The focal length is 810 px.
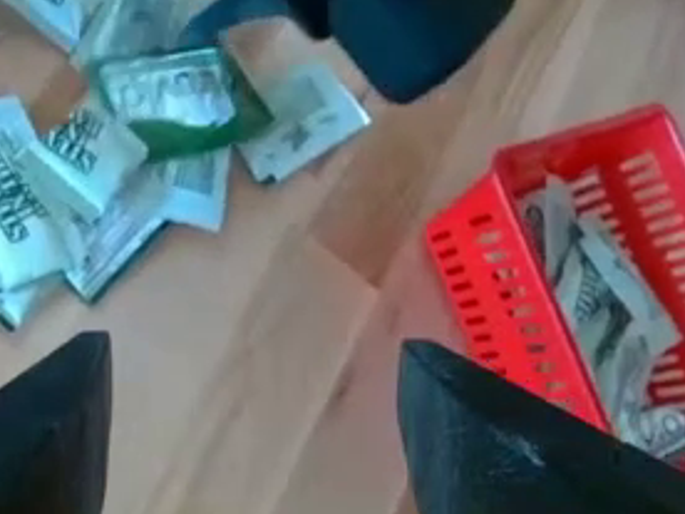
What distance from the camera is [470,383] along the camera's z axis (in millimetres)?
95

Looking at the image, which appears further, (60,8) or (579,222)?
(579,222)

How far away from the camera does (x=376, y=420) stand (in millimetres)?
305

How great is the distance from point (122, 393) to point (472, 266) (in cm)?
14.4

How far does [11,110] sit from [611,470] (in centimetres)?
22.9

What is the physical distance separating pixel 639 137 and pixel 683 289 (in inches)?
2.65

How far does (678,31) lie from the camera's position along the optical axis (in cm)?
49.8

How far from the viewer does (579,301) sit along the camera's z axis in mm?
346

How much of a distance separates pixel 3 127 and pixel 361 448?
16.8 cm

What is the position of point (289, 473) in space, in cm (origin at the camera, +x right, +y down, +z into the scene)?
(-1.9, 7.4, 27.8)

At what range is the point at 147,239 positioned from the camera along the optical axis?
0.27m

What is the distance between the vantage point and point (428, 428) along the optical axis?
0.10 m

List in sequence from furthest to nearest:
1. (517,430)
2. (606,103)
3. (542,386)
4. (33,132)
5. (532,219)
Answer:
(606,103), (532,219), (542,386), (33,132), (517,430)

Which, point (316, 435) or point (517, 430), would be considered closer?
point (517, 430)

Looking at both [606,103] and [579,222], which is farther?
[606,103]

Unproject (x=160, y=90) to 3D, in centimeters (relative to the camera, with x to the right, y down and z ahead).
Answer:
(-6.5, -5.9, 27.9)

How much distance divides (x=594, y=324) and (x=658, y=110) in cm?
9.2

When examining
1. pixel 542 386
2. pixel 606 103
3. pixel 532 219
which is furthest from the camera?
pixel 606 103

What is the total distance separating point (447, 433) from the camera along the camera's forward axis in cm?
9.4

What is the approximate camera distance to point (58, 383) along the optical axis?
0.08 m

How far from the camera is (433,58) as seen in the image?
0.23 meters

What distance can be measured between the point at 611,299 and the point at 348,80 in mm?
143

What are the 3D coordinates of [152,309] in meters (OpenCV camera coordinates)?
(-0.064, 0.018, 0.263)
